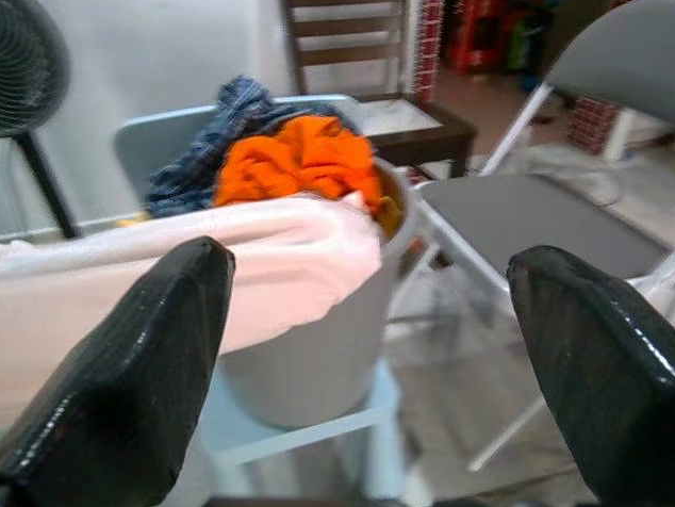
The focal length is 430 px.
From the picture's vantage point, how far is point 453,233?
729mm

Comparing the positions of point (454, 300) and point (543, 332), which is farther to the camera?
point (454, 300)

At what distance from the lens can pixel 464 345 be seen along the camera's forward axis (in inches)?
41.57

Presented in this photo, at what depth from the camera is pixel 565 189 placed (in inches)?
35.20

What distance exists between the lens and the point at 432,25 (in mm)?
1322

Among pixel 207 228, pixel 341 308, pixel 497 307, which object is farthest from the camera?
pixel 497 307

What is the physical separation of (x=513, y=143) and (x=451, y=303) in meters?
0.458

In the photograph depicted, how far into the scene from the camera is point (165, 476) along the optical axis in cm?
7.1

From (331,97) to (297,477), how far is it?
0.709m

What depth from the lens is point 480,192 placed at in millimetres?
864

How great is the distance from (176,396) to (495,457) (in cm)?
92.5

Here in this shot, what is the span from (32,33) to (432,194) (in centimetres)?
74.6

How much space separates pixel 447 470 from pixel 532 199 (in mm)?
560

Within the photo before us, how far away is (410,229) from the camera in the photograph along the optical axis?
46.3cm

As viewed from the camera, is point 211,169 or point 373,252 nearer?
point 373,252

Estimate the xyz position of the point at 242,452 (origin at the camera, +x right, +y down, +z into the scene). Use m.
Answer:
(-0.132, 0.275, 0.592)

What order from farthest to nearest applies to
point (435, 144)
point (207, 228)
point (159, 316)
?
1. point (435, 144)
2. point (207, 228)
3. point (159, 316)

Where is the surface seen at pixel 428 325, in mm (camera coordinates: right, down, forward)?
(237, 187, 1111)

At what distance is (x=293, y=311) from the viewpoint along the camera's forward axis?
0.363 m

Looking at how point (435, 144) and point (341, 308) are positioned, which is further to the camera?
point (435, 144)

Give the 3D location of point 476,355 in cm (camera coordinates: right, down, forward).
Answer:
(33.6, 24.6, 103.1)

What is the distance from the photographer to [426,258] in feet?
3.384
